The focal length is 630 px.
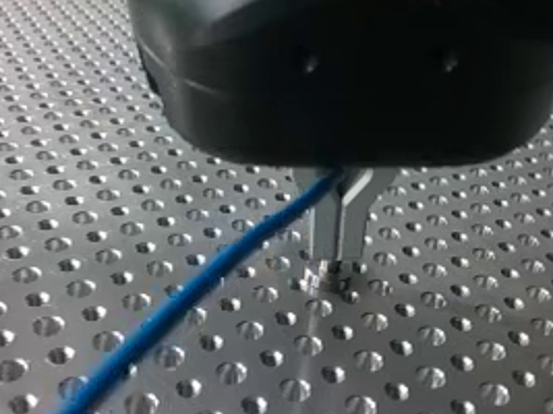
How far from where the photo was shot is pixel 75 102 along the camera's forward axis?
13.82 inches

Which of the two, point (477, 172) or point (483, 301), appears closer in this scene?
point (483, 301)

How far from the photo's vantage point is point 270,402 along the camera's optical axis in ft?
0.60

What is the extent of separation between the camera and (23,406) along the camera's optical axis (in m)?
0.17

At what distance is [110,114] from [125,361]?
0.18 m

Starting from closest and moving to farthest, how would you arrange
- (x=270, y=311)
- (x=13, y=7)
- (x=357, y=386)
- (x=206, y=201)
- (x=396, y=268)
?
(x=357, y=386) → (x=270, y=311) → (x=396, y=268) → (x=206, y=201) → (x=13, y=7)

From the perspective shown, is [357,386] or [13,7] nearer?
[357,386]

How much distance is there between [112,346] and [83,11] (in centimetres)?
37.4

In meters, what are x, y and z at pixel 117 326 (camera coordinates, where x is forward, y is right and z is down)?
(0.203, -0.051, 0.038)

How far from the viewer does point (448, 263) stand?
0.25 metres

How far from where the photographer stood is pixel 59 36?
44.0 cm

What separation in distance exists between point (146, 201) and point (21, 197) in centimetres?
5.0

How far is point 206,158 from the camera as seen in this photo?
1.016 ft

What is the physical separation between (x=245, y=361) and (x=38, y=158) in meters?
0.16

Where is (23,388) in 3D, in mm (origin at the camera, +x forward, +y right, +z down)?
(178, -71, 51)

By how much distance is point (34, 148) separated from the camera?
300 mm

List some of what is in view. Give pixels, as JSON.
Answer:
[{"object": "blue cable", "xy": [156, 328]}]

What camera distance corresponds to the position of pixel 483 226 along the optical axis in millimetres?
284
